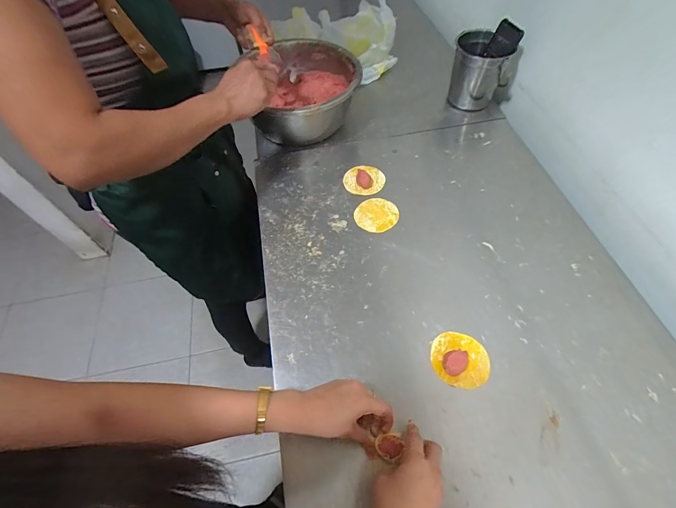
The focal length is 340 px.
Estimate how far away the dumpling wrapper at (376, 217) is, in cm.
66.7
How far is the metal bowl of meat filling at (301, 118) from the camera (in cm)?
76.8
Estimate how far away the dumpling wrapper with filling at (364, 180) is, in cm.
70.7
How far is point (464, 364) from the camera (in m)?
0.49
